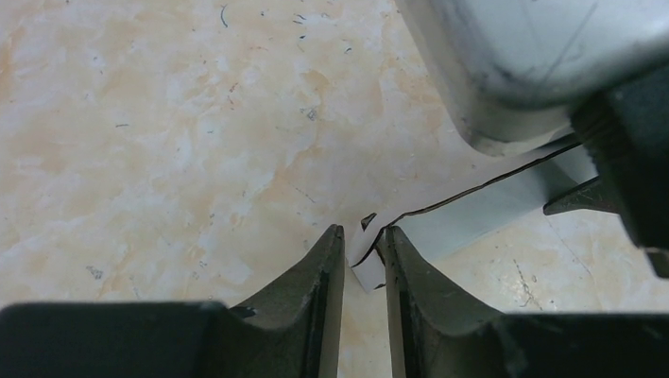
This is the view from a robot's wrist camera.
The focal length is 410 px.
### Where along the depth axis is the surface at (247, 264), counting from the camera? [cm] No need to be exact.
24 cm

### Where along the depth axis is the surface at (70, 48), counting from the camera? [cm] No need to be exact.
28 cm

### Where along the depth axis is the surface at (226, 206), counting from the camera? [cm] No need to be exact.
25 cm

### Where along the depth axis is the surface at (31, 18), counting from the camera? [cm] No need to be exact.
29 cm

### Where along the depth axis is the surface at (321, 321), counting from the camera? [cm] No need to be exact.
7 cm

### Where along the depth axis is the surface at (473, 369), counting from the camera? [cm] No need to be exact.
4 cm

